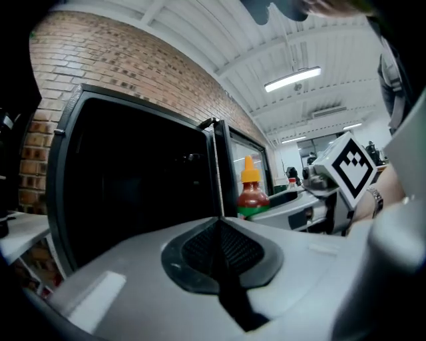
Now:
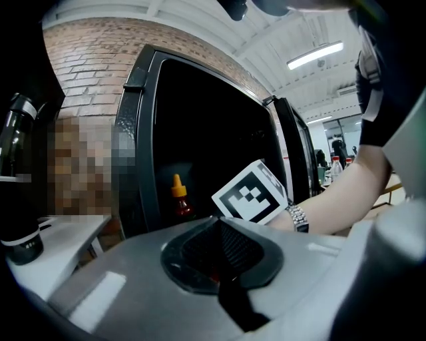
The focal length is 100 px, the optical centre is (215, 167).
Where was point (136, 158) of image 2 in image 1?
[54, 181]
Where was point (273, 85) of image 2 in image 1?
[251, 106]
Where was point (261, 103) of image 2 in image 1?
[198, 127]
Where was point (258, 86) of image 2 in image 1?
[234, 106]
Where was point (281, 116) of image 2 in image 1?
[217, 138]
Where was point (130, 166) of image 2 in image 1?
moved
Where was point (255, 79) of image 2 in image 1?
[232, 99]
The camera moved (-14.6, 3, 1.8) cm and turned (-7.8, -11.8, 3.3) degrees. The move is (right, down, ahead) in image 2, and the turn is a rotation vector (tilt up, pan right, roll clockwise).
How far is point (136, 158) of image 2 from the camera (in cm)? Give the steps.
Same point in image 1: (54, 181)
Lens distortion: too large to triangulate
Estimated depth ≈ 6.9 cm
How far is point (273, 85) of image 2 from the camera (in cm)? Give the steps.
Same point in image 1: (251, 106)
Lens distortion: too large to triangulate
Estimated depth ≈ 198.6 cm
